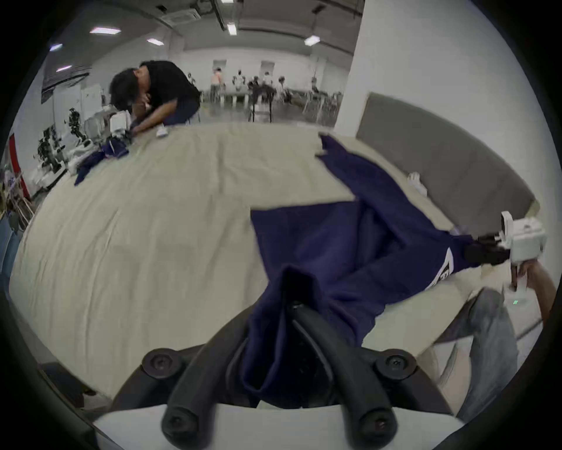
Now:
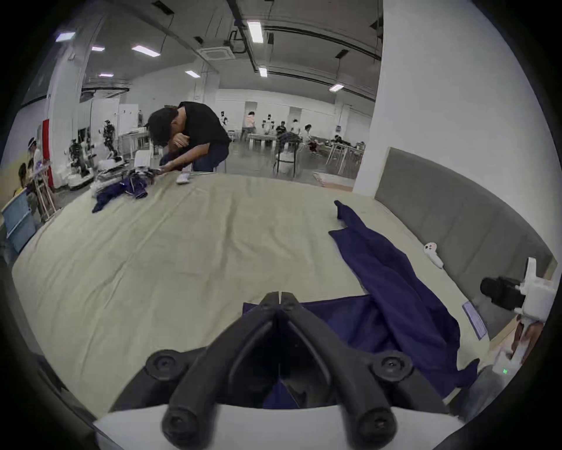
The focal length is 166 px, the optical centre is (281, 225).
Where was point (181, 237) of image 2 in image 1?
[174, 174]
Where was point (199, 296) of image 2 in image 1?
[202, 216]
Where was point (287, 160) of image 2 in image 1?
[262, 111]
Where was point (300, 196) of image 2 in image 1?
[283, 133]
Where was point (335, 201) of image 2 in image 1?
[320, 134]
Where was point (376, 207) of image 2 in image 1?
[359, 143]
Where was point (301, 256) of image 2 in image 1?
[295, 175]
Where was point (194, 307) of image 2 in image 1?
[198, 226]
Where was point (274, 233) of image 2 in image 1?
[265, 160]
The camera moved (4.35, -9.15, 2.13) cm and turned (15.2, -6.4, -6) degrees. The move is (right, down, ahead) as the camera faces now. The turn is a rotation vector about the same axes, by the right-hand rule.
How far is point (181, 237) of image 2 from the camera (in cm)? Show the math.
In image 1: (174, 174)
Lens distortion: too large to triangulate
Estimated depth ≈ 41.2 cm
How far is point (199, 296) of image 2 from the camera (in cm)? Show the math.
In image 1: (202, 216)
Lens distortion: too large to triangulate
Estimated depth ≈ 28.3 cm
